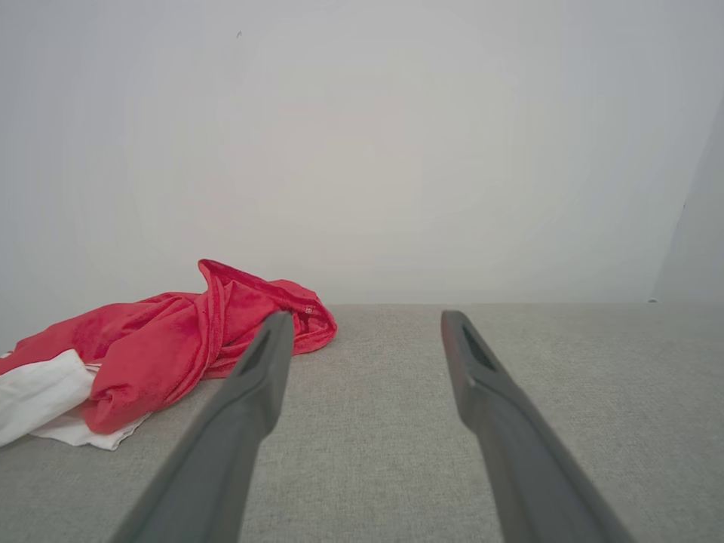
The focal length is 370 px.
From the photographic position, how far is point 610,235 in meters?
0.659

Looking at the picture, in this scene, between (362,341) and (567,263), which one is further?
(567,263)

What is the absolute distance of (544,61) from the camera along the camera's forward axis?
0.526 metres

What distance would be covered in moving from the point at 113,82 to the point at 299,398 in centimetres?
47.9

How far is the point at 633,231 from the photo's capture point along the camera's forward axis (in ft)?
2.170

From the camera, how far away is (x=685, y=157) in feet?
2.020

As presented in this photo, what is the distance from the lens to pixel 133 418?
28.8 cm

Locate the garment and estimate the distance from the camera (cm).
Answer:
(148, 354), 30.2 cm

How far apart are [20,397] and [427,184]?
20.63 inches

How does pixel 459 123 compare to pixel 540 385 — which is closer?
pixel 540 385

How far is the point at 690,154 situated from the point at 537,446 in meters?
0.815

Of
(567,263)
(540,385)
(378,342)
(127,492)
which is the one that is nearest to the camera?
(127,492)

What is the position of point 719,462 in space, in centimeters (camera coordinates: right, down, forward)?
(25.8, 13.9, 25.1)

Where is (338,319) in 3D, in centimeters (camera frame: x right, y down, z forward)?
(-2.8, 5.7, 44.6)

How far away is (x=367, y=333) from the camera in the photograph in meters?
0.414

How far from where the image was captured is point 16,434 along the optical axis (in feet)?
0.904

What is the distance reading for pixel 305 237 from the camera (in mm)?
595

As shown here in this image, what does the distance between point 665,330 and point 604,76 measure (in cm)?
39.9
